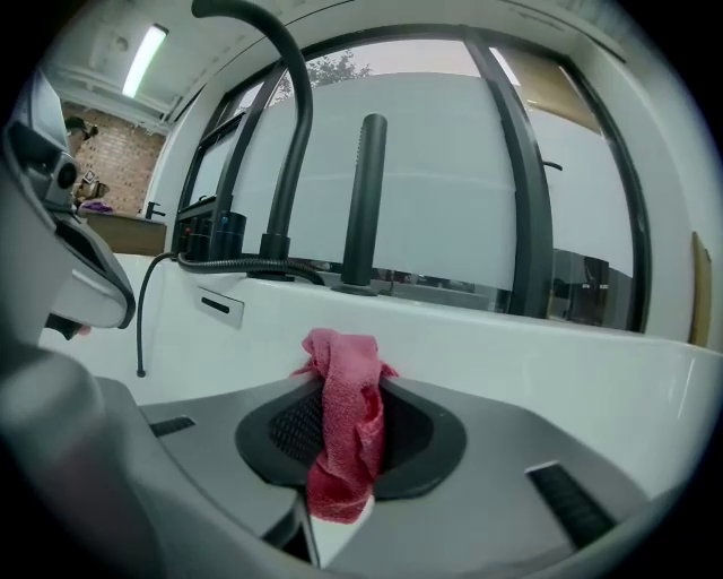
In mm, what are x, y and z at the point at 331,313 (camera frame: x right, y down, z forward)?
(-19, 18, 122)

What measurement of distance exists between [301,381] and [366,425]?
44mm

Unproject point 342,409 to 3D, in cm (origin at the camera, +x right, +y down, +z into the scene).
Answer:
(-0.8, 6.6, 8.1)

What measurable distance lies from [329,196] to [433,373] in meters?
0.776

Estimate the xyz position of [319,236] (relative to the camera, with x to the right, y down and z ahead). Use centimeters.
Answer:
(-17.1, -22.7, 71.5)

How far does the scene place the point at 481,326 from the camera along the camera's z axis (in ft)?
0.305

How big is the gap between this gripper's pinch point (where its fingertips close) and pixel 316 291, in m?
0.062

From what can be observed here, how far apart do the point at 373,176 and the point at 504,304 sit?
0.682m

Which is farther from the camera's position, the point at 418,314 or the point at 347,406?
the point at 418,314

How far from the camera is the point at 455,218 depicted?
1.818ft

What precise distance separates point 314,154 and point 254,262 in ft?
2.831

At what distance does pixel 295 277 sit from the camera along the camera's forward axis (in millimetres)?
182

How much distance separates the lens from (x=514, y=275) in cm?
49.2

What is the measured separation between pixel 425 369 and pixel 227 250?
0.265 metres

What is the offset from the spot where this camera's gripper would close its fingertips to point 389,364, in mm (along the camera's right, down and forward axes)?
(28, -2, 0)

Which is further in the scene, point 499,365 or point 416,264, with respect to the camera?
point 416,264

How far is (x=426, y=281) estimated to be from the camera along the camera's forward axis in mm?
608

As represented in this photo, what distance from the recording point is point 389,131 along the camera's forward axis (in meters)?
0.601

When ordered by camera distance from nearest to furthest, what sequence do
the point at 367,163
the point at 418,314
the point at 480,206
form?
the point at 418,314, the point at 367,163, the point at 480,206

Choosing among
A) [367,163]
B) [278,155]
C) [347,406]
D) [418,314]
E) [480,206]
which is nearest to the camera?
[347,406]

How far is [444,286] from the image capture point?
1.932 ft

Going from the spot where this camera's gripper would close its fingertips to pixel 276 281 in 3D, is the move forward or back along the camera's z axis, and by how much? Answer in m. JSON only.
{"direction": "forward", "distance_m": 0.053}

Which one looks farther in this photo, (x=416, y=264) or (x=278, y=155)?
(x=278, y=155)

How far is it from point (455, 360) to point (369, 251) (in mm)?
107

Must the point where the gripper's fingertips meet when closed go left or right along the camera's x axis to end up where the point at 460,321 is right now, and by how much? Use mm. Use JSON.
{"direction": "right", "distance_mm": 72}

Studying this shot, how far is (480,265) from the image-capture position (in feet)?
1.760

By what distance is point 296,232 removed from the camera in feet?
2.449
